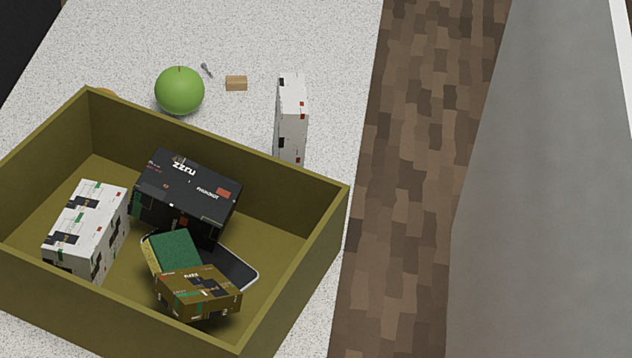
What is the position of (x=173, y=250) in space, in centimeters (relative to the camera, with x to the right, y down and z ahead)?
(-17.6, 8.8, 118.8)

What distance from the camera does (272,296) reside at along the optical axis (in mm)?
1076

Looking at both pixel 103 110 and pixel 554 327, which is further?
pixel 103 110

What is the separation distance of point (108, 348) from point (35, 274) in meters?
0.121

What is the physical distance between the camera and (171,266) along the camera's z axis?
3.853 feet

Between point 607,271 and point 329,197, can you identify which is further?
point 329,197

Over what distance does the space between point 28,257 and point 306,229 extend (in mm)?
375

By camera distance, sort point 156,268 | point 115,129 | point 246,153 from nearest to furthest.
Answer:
point 156,268
point 246,153
point 115,129

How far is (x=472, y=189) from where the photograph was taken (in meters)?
2.260

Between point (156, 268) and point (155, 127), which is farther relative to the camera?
point (155, 127)

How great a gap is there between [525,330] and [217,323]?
46.5 cm

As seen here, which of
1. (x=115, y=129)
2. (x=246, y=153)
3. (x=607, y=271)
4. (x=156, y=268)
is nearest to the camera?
(x=607, y=271)

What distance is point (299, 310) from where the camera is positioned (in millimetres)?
1201

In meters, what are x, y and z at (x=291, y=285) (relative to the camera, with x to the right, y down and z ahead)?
(-0.029, 0.123, 1.116)

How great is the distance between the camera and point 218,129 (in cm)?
146.2

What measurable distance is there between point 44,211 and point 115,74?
1.056 ft

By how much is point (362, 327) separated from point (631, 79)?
52.68 inches

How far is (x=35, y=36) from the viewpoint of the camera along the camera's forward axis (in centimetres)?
211.7

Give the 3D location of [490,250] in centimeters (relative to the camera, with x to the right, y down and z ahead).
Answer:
(33.2, 13.7, 183.5)

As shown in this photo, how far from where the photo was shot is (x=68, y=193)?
4.362 ft

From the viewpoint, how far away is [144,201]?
1.224m

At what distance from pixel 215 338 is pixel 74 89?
629mm

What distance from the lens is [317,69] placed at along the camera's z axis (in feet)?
5.235
